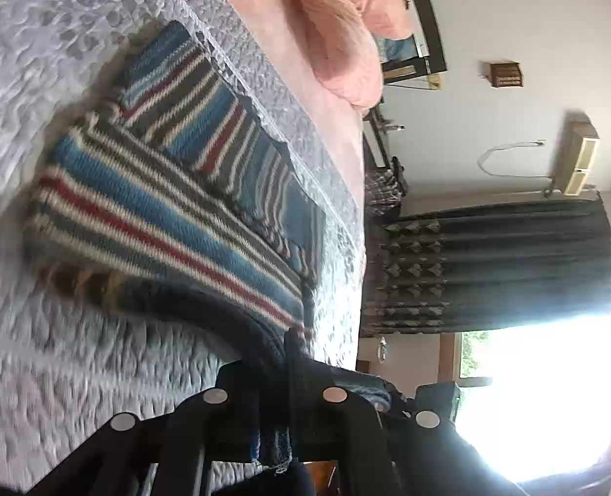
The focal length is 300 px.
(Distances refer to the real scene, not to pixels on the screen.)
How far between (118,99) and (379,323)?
247.2cm

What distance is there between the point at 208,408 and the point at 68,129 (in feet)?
0.86

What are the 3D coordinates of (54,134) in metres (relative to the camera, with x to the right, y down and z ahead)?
(-0.211, -0.101, 0.174)

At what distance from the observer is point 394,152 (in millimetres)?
2384

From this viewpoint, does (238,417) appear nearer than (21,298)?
Yes

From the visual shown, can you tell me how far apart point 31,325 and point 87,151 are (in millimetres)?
158

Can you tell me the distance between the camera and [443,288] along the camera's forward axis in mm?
2371

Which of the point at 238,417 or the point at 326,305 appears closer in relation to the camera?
the point at 238,417

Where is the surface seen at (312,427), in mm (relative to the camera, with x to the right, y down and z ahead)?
(3, 48, 70)

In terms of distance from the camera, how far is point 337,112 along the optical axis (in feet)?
3.26

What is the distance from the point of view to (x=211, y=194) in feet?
1.21

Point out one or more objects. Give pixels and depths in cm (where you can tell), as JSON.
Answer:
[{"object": "striped knit sweater", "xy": [175, 201], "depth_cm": 30.9}, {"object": "bright window", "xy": [542, 392]}]

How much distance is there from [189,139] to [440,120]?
222.3 cm

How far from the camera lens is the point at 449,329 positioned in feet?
7.16

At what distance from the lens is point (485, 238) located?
7.813 feet

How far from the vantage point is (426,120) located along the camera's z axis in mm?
2017

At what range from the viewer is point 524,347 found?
2.02m

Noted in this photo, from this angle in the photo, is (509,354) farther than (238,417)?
Yes
